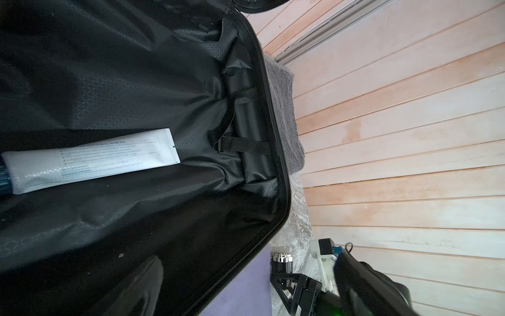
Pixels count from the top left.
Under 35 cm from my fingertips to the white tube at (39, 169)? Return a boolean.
True
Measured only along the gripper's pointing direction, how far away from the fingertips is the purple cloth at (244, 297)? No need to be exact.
About 5 in.
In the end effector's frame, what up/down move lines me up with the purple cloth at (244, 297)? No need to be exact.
Down by 11 in.
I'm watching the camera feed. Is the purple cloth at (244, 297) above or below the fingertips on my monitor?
Below.
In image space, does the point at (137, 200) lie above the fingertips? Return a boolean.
True.
